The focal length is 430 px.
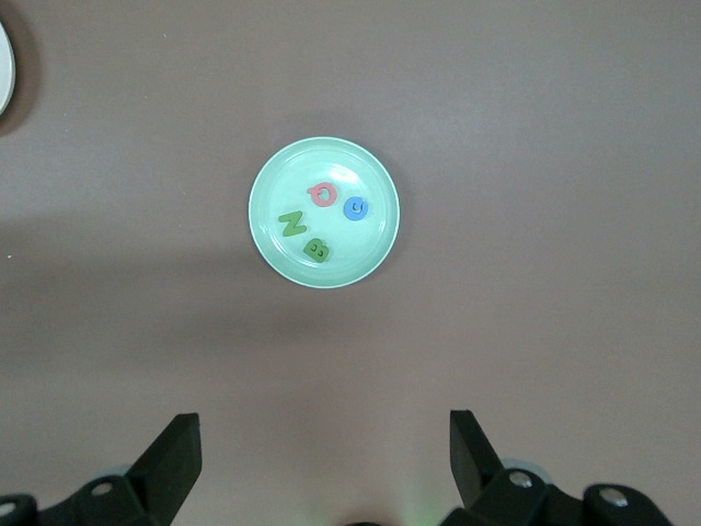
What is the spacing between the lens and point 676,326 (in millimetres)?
598

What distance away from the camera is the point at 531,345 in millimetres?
608

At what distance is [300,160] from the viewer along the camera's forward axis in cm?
56.1

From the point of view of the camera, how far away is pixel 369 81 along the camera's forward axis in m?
0.546

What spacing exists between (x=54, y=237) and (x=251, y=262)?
11.09 inches

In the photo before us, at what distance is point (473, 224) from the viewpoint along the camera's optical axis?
1.895 ft

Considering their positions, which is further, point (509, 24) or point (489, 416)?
point (489, 416)

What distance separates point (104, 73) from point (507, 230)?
22.65 inches

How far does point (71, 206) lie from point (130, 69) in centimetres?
20.4

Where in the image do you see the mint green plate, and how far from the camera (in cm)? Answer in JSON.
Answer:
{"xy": [285, 181], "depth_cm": 56.8}

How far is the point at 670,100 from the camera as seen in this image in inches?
21.32

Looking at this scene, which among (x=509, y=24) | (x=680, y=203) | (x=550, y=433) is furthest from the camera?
(x=550, y=433)

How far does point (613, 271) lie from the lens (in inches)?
23.04

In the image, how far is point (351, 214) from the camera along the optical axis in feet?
1.881

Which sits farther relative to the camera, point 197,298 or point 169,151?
point 197,298

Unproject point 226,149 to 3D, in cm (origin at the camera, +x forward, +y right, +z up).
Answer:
(56.6, -17.0, 15.4)

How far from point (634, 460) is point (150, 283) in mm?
768

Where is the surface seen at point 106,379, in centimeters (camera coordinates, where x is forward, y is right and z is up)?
(63.1, -37.0, -17.2)
